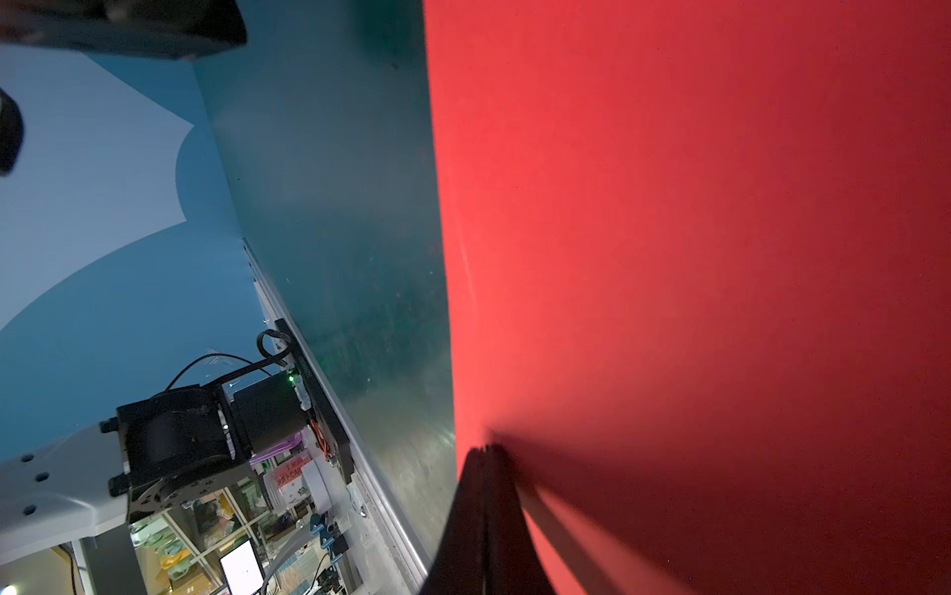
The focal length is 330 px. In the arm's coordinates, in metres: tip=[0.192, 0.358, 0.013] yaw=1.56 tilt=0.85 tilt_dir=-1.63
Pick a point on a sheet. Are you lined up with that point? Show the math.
Sheet: pixel (669, 258)
Spot straight below the gripper: (494, 450)
Gap right in the picture ~ 0.034 m
Gap up in the picture ~ 0.068 m
Picture right, in the arm's axes = (cos(yaw), sin(yaw)) = (cos(1.56), sin(1.56)) = (0.011, 1.000)
Picture up, in the arm's axes = (-sin(yaw), cos(yaw)) = (-1.000, 0.011)
Move = gap right * picture right + gap up * picture up = 0.034 * (0.011, 1.000) + 0.068 * (-1.000, 0.011) = (-0.068, 0.035) m
Target = tip + move = (0.192, 0.358) + (-0.068, 0.035) = (0.124, 0.393) m
Length of the move = sqrt((-0.068)**2 + 0.035**2) = 0.076 m
Lined up (within 0.02 m)? 0.076 >= 0.02, so no
